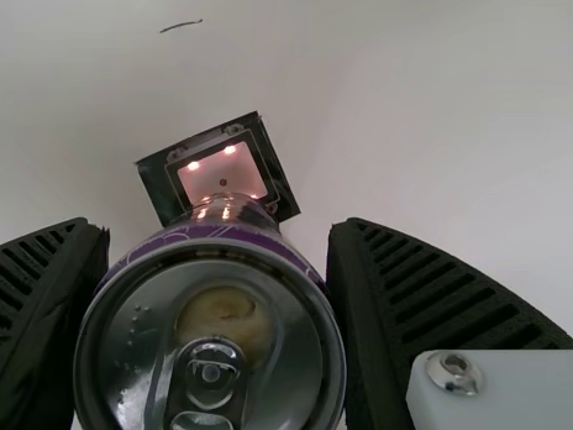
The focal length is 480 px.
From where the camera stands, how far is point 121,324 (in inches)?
3.94

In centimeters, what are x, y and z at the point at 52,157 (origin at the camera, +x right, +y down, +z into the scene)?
(-12.4, -3.0, 24.5)

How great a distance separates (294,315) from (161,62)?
0.186 m

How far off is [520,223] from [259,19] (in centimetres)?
17.6

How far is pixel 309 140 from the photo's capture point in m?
0.254

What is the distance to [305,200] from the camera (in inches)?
10.15

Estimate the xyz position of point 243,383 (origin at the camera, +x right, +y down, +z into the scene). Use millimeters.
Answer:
(-9, 34, 100)

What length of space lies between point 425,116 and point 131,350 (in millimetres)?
206

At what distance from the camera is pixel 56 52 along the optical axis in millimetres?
240

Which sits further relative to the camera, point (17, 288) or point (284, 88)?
point (284, 88)

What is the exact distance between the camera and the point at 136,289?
10.0 cm

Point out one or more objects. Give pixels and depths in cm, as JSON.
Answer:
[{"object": "small dark square scanner", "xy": [222, 169], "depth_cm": 25.3}, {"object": "purple can", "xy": [214, 394], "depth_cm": 9.9}]

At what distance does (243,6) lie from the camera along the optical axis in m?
0.245

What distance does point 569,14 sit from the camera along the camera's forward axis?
0.845ft

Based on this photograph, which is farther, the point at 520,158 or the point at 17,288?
the point at 520,158

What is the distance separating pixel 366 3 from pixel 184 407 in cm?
22.2

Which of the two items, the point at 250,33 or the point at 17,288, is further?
the point at 250,33

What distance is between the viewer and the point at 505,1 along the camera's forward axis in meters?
0.254
